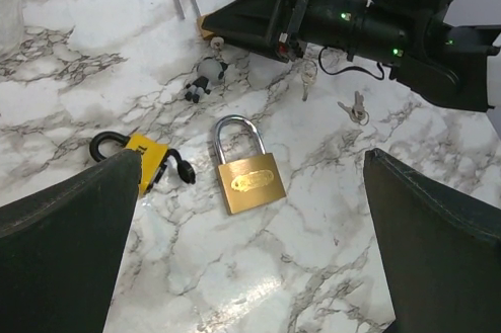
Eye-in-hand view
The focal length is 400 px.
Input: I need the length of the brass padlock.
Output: That's around 0.101 m.
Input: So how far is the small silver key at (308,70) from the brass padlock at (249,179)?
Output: Best guess: 0.183 m.
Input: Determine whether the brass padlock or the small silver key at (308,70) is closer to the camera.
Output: The brass padlock sits closer.
